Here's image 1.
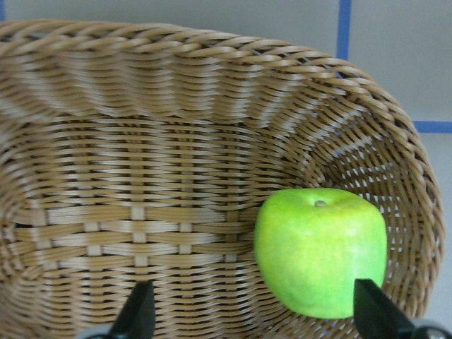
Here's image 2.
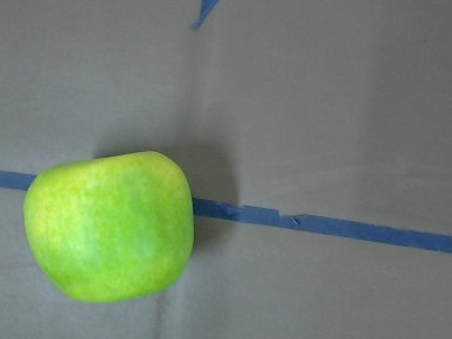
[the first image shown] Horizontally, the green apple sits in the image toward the right.
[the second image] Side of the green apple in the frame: left.
